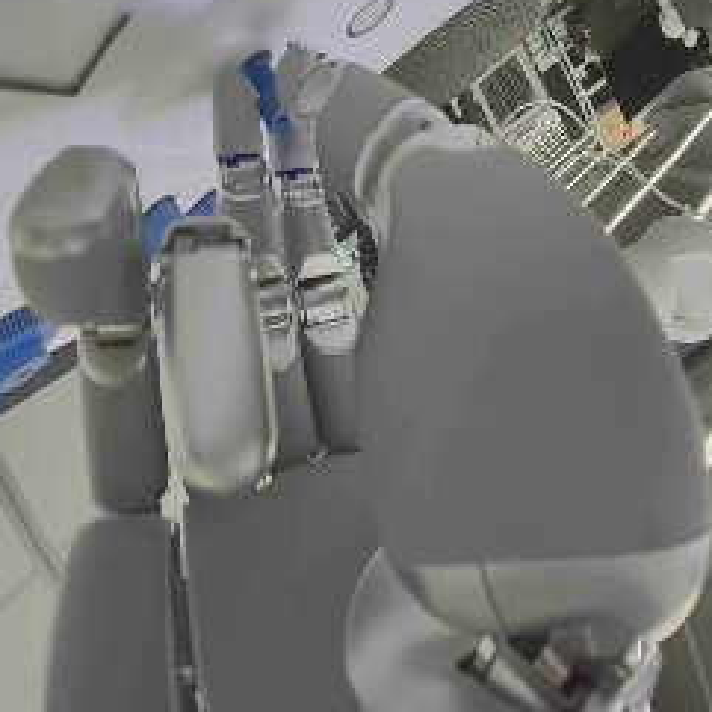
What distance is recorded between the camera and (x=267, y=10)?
9.3cm

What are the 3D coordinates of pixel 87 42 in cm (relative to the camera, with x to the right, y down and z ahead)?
(-4.6, -3.8, 4.8)

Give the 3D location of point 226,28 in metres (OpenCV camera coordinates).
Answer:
(-0.038, -0.070, 0.090)

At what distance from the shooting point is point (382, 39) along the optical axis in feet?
0.539

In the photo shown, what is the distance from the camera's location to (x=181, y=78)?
0.099 m

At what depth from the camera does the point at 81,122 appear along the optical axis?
0.087 m

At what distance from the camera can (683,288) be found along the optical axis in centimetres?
34.5

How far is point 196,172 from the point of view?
0.166 meters

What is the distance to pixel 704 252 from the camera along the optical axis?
1.076 feet

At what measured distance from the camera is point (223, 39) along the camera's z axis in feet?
0.309

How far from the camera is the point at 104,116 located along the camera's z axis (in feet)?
0.302
